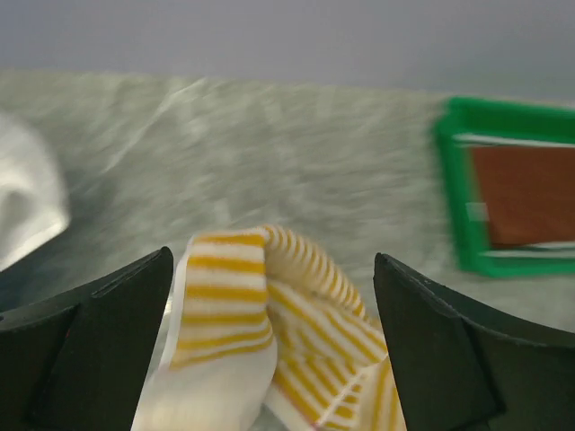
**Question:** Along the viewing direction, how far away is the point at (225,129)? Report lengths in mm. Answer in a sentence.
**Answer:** The camera sees the point at (225,129) at a depth of 447 mm.

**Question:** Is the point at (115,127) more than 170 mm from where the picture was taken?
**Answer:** yes

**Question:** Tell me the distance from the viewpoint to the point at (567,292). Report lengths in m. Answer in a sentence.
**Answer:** The range from the camera to the point at (567,292) is 0.515 m.

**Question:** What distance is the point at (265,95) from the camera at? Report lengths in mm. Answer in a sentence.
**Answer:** The point at (265,95) has a depth from the camera of 476 mm.

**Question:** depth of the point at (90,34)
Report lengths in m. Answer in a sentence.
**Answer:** The point at (90,34) has a depth from the camera of 0.374 m.

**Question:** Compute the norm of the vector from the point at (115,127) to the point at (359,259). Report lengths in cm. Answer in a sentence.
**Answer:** As the crow flies, the point at (115,127) to the point at (359,259) is 33.5 cm.

